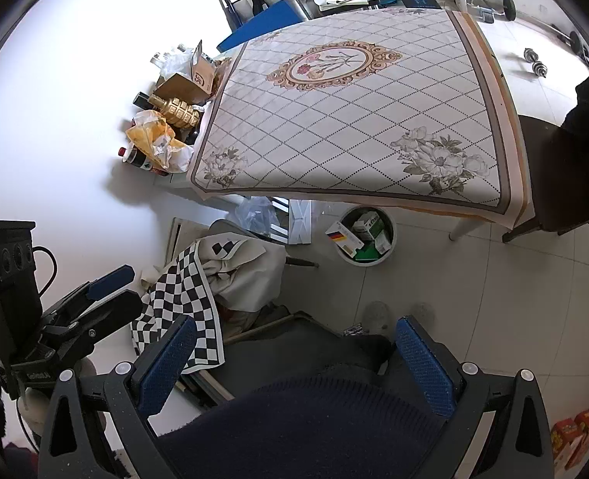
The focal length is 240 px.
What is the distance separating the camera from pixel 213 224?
39.93 inches

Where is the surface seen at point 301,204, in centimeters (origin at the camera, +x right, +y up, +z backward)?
(3.9, 19.5, -132.6)

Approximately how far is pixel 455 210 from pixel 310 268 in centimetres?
93.4

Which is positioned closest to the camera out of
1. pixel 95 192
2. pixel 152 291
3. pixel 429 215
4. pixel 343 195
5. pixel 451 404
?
pixel 451 404

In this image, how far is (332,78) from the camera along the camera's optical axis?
502mm

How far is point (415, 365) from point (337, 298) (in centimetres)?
111.3

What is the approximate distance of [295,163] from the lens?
505mm

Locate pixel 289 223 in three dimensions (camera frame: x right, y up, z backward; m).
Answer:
(-0.026, 0.091, -1.338)

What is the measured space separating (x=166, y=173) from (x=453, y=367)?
3.033 ft

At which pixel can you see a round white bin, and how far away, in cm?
(366, 237), 90.6 cm

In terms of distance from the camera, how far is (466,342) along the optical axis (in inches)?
31.47

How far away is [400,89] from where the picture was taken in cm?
41.3

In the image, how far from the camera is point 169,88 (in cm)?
58.4

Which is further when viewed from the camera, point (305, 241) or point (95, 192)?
point (305, 241)

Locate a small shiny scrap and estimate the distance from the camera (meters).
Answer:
(353, 329), 1.075 meters

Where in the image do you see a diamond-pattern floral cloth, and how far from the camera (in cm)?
(359, 121), 44.9 cm

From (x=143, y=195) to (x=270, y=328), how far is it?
778mm

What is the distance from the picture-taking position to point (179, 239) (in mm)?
961

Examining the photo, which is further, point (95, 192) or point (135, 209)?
point (135, 209)

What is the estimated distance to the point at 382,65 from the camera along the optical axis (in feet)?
1.449
